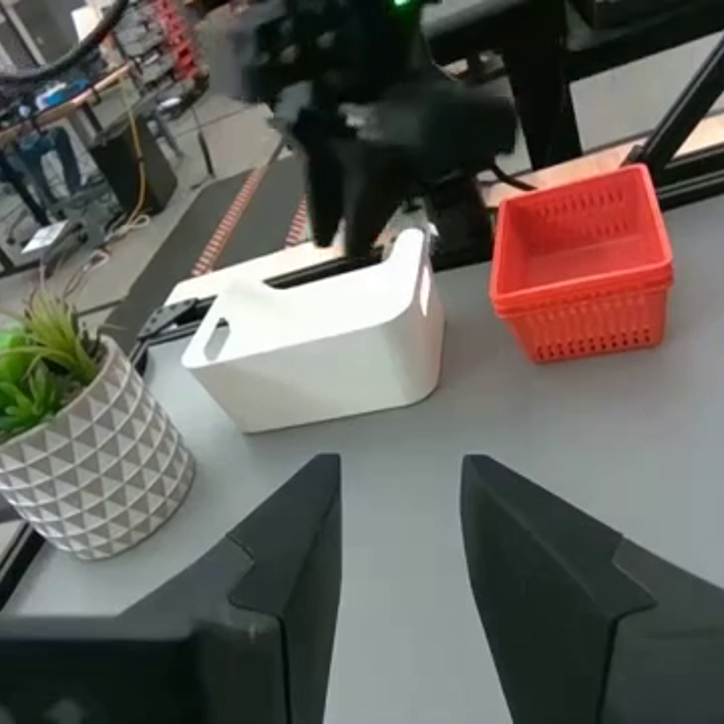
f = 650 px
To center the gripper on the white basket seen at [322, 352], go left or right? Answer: Left.
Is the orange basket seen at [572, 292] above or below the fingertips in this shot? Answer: Above.
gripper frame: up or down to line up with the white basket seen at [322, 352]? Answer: Down.
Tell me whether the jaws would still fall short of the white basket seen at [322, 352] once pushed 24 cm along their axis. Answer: Yes.
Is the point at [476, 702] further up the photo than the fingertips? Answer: No.
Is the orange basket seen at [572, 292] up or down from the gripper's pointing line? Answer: Down.
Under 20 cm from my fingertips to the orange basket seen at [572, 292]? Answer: No.
